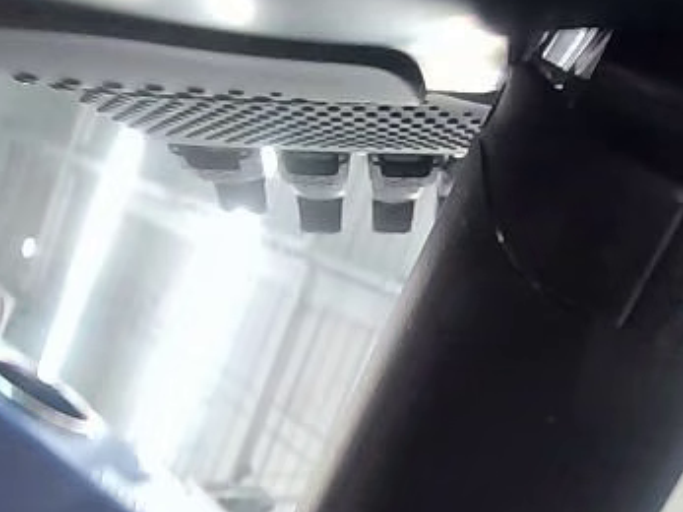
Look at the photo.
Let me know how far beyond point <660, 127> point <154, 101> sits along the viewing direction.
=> Roughly 3.9 cm farther from the camera.
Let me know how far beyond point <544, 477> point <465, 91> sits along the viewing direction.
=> Roughly 2.1 cm farther from the camera.
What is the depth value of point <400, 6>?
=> It's roughly 5.2 cm from the lens.
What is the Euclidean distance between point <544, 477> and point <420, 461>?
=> 1.1 cm
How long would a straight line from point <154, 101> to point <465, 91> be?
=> It's about 4.3 cm.
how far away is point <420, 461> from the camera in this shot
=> 5.1 cm.
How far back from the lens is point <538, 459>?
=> It's roughly 4.8 cm from the lens.
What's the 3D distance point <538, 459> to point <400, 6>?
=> ~4.0 cm
